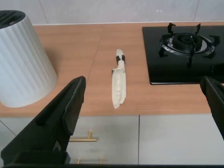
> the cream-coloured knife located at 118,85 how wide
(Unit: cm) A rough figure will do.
Looks like 4 centimeters.
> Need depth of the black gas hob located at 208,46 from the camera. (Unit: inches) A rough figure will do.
Roughly 24 inches.
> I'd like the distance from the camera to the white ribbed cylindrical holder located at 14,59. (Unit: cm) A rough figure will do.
Looks like 32 centimeters.
